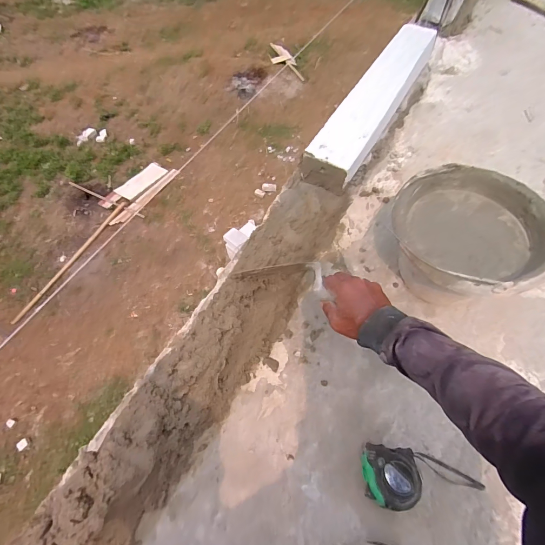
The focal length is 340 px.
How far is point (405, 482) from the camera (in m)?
0.468
